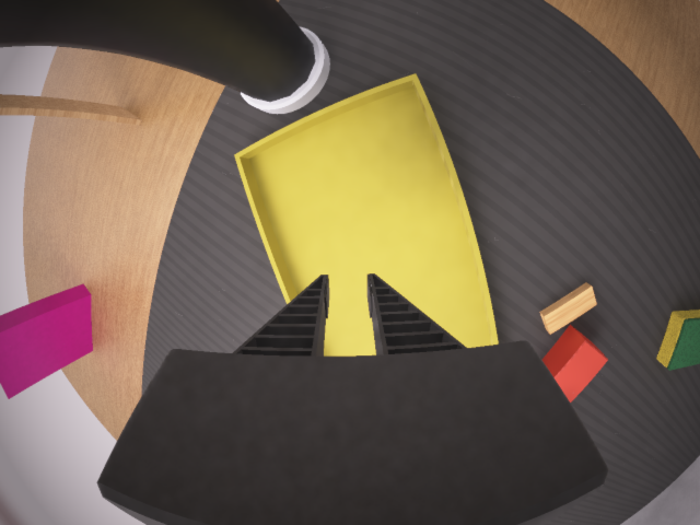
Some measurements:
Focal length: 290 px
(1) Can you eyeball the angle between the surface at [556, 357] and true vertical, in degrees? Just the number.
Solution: 0
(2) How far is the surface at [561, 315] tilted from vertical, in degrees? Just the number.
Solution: 90
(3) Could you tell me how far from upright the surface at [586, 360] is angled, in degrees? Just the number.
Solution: 90
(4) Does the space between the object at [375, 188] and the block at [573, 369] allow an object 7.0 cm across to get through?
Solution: no
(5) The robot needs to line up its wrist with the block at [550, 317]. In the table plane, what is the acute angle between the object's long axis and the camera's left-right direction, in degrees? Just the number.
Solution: 33
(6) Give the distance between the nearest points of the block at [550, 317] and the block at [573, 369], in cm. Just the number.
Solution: 1.0
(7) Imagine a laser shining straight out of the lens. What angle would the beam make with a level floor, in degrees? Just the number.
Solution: 71
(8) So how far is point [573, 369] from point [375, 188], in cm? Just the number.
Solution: 24.5
